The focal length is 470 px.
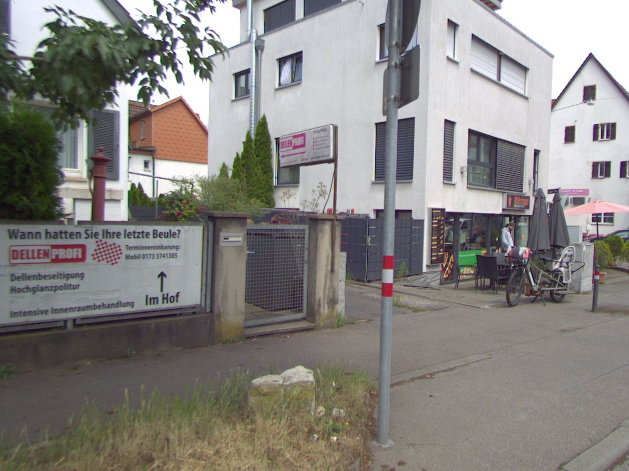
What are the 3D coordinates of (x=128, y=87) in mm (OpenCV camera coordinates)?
(-898, -688, 2320)

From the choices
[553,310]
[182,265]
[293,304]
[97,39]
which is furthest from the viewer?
[553,310]

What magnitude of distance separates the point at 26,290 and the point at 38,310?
0.71 feet

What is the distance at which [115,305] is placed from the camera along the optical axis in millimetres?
4977

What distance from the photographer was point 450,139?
13478 mm

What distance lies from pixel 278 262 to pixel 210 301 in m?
1.63

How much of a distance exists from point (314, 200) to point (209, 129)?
23.5ft

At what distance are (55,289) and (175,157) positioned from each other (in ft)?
88.4

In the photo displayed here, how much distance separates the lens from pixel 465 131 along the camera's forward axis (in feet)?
45.2

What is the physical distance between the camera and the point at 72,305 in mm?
4765

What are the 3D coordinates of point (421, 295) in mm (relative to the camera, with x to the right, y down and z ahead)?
(2173, 1168, 9545)

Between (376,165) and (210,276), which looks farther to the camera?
(376,165)

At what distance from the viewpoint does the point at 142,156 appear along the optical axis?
29.1m

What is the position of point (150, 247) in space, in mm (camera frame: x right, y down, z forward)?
(-1770, 129, 5192)

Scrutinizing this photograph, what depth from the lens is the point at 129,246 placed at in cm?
500

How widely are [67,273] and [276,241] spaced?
2.48 m

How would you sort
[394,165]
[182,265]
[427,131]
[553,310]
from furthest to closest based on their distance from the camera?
[394,165], [427,131], [553,310], [182,265]

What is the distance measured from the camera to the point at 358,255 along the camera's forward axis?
11.1 metres

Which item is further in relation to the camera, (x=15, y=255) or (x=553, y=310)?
(x=553, y=310)

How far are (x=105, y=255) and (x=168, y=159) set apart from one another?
26.6 metres

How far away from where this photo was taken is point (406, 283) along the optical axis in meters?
11.6

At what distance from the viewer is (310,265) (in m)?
6.58

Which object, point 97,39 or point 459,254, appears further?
point 459,254
